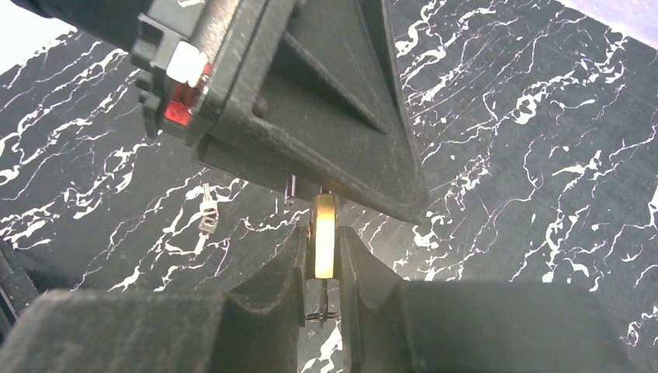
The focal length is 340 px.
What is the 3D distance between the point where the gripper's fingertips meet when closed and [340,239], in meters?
0.028

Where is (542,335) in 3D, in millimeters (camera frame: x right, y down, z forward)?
(20, 14, 31)

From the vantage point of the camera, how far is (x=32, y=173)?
1.323 feet

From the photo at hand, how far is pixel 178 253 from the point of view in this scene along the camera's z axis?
13.96 inches

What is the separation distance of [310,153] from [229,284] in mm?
290

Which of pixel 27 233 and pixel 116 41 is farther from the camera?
pixel 27 233

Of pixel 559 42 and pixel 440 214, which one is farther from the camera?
pixel 559 42

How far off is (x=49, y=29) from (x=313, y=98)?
613 mm

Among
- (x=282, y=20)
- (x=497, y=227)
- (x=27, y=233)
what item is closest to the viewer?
(x=282, y=20)

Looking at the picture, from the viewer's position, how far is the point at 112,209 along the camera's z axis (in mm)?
378

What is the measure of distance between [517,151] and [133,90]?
48.2 centimetres

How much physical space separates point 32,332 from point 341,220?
328mm

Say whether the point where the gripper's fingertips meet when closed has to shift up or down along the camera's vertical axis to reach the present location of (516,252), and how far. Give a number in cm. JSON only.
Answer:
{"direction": "down", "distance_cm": 4.5}

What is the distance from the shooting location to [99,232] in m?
0.369

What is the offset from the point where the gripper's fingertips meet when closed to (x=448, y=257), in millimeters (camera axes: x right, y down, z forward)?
(127, 50, 186)

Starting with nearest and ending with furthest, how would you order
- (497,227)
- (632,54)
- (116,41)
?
(116,41) → (497,227) → (632,54)

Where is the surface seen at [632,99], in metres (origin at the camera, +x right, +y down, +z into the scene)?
(0.353, -0.105, 0.389)

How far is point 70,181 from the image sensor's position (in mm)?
396

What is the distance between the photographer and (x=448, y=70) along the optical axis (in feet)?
1.380

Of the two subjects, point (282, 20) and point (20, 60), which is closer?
point (282, 20)

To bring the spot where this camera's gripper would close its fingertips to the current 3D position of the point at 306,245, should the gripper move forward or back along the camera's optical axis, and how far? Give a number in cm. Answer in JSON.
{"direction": "back", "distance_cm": 2.9}

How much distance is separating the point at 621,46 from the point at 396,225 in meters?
0.375

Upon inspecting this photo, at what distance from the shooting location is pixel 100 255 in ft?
1.178

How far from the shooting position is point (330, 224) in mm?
128

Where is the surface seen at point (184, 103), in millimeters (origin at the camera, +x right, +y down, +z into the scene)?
(-38, -22, 87)

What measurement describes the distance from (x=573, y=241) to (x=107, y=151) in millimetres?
530

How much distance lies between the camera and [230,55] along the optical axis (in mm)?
69
